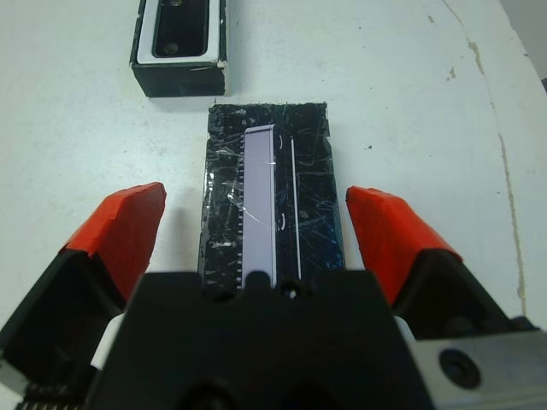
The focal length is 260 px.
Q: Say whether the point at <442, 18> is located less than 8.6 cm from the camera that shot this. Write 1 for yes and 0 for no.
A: 0
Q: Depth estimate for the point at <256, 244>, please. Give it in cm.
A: Roughly 9.8 cm
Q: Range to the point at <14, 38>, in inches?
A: Roughly 6.5 in
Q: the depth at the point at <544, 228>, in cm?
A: Roughly 12.2 cm
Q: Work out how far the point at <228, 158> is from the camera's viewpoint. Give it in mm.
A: Roughly 113 mm
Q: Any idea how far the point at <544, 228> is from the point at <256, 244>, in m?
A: Roughly 0.143 m
